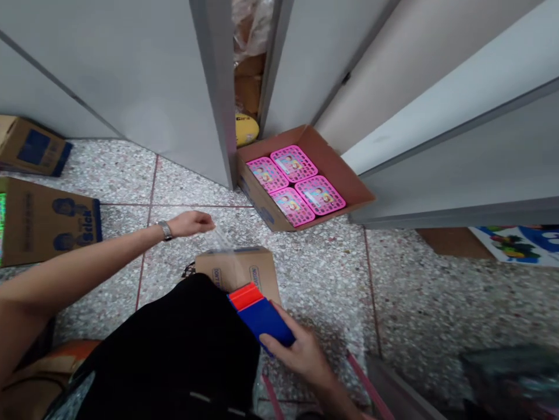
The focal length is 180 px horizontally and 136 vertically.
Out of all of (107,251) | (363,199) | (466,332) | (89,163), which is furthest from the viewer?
(466,332)

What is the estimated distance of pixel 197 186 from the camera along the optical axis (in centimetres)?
99.8

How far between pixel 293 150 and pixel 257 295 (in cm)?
73.8

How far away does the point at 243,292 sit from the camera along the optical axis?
32.7 centimetres

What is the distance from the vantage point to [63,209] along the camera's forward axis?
2.033 ft

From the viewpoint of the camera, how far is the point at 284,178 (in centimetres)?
79.6

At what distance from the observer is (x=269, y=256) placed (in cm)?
70.9

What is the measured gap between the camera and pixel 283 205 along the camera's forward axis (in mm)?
769

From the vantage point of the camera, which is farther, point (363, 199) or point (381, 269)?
point (381, 269)

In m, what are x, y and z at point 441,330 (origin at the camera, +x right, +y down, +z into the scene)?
(0.771, 0.793, 1.160)

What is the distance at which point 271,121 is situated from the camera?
0.948 metres

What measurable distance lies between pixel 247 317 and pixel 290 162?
2.367ft

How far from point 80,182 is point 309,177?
1.326 metres

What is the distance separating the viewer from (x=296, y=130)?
750 millimetres

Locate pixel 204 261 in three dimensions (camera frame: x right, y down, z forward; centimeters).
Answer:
(-28.7, 26.3, 66.2)

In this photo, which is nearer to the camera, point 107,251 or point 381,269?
point 107,251

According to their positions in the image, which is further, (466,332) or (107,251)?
(466,332)

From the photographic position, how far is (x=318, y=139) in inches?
28.17

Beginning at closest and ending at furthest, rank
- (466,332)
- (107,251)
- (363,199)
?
(107,251) < (363,199) < (466,332)

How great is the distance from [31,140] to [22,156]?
0.402 feet

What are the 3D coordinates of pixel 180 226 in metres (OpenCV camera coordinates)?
(-0.179, 0.040, 0.302)

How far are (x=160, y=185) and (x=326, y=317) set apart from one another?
130.6 cm

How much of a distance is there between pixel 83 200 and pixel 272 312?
1128 mm
